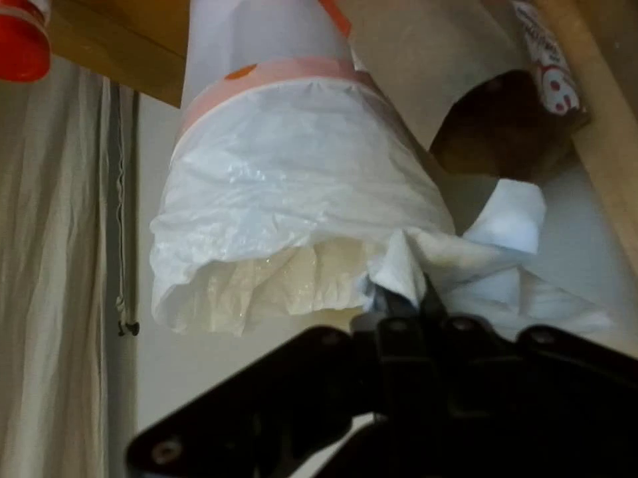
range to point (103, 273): 89.6 centimeters
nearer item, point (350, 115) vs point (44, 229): point (350, 115)
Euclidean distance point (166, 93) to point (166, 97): 0.8 centimeters
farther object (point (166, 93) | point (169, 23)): point (166, 93)
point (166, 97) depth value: 65.2 centimeters
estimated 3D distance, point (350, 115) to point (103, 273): 69.5 centimeters
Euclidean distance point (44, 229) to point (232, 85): 66.6 centimeters
